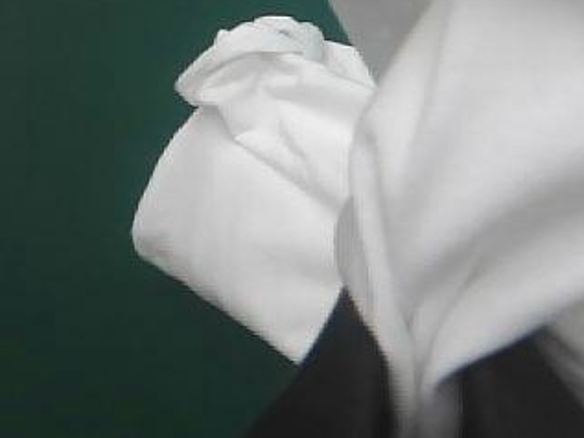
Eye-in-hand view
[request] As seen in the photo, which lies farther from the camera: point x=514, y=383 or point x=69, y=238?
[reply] Looking at point x=514, y=383 and point x=69, y=238, the one further back is point x=69, y=238.
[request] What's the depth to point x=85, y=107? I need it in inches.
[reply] The image puts point x=85, y=107 at a depth of 22.3 inches.
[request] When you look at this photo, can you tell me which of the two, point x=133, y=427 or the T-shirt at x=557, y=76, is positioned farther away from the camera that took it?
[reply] Checking point x=133, y=427 against the T-shirt at x=557, y=76, the farther from the camera turns out to be point x=133, y=427.
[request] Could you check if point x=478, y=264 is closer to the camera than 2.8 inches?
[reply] No.
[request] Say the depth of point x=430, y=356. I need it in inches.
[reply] Looking through the camera, point x=430, y=356 is about 3.9 inches away.
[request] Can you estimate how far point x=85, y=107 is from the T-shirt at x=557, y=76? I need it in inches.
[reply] The distance of the T-shirt at x=557, y=76 from point x=85, y=107 is about 19.6 inches.
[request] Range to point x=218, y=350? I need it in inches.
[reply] The camera's distance to point x=218, y=350 comes out to 17.6 inches.
